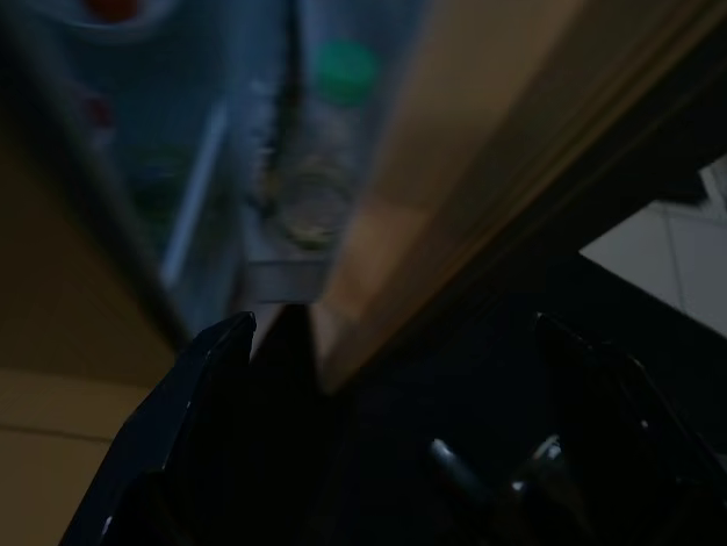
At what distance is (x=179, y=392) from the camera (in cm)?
7.8

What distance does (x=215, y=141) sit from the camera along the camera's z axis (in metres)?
0.54

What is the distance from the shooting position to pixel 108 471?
66 millimetres

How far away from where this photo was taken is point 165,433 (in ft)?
0.23

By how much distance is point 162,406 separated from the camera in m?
0.07

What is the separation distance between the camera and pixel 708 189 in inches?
41.38

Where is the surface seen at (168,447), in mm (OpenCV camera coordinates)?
(-27, 25, 67)

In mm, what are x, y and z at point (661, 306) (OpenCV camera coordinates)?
(570, 63, 901)

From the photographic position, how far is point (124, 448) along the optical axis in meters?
0.07

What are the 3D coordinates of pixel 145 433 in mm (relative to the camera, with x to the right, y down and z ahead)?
(-32, 23, 70)

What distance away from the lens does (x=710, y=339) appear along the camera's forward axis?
895 mm

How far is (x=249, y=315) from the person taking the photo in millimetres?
110
